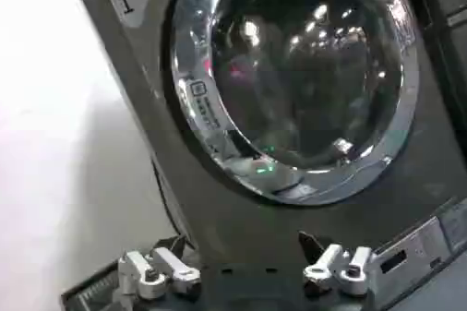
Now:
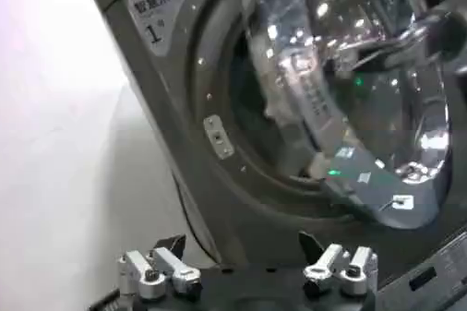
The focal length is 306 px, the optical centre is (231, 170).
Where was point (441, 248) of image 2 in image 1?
[412, 232]
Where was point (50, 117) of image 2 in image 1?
[21, 98]
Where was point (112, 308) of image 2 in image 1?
[86, 295]
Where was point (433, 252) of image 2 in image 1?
[403, 235]
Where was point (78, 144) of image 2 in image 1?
[52, 127]
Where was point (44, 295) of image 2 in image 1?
[14, 283]
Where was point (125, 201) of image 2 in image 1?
[100, 187]
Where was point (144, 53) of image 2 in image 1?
[116, 26]
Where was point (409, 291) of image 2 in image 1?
[380, 273]
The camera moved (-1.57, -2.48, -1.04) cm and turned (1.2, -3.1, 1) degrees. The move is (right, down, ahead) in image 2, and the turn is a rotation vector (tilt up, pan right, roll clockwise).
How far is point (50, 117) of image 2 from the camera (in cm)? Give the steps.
Same point in image 1: (21, 98)
Lens distortion: small
Corrected for the turn = (21, 98) rotated by (-1.2, 3.1, -1) degrees = (44, 110)
Shift in y = 110 − 117 = -7 px, too small to triangulate
Depth by eye ≈ 118.5 cm
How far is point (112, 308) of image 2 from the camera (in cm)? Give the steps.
Same point in image 1: (86, 295)
Lens distortion: small
Corrected for the turn = (86, 295) rotated by (-1.2, 3.1, -1) degrees = (107, 302)
Shift in y = 302 − 308 = -6 px, too small to triangulate
Depth by eye ≈ 102.4 cm
